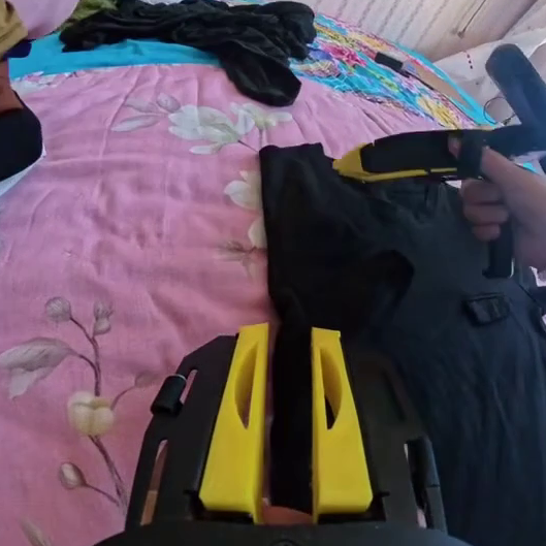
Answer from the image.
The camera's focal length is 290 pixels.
Looking through the camera, the surface at (265,283) is about 23.2 cm away.
From the camera, the surface at (42,257) is more distant than the surface at (347,472) by 12.8 cm.
The z-distance from the camera to the surface at (452,493) is 16.6 cm.
The estimated distance from the surface at (347,472) to the surface at (56,278) is 22.0 cm.
Measured point to point, the surface at (452,493) and the surface at (42,257) are 38.4 cm apart.
Between the surface at (351,111) and the surface at (494,521), the one more in the foreground is the surface at (494,521).
The camera is separated from the surface at (56,278) by 18.1 cm.
